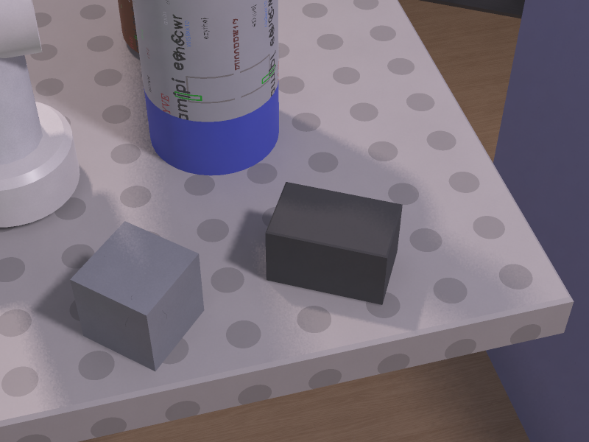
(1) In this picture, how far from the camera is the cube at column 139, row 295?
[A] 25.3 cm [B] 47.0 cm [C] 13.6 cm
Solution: B
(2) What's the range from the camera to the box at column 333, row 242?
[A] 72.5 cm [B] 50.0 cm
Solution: B
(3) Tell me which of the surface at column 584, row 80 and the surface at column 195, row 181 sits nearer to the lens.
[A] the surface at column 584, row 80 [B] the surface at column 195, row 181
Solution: B
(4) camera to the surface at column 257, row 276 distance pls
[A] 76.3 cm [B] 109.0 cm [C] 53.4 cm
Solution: C
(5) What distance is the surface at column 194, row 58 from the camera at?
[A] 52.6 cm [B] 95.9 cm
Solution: A
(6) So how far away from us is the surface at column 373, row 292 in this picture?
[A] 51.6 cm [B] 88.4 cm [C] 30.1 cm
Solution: A
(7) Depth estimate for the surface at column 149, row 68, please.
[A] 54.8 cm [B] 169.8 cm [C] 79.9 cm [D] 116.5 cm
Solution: A
